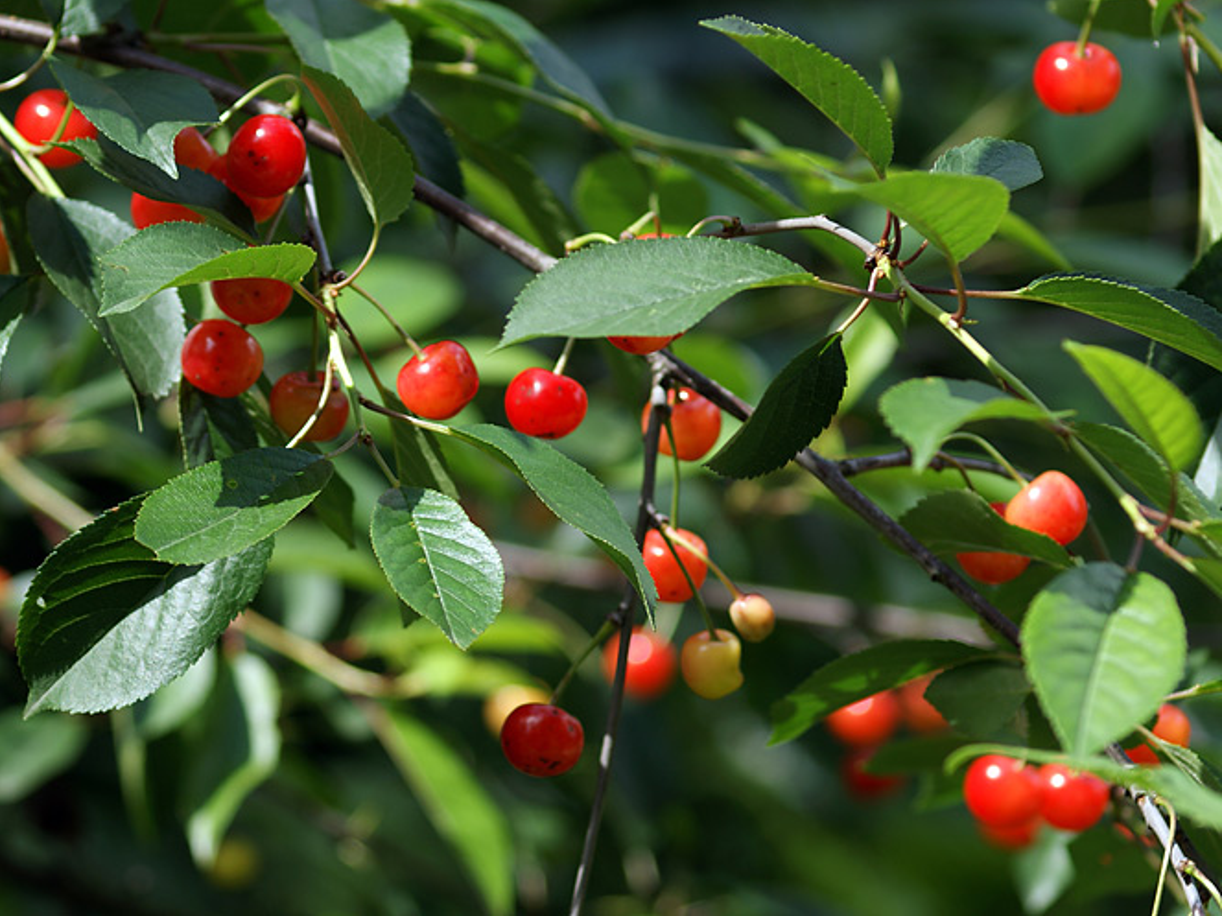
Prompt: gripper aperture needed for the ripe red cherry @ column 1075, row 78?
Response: 1.6 cm

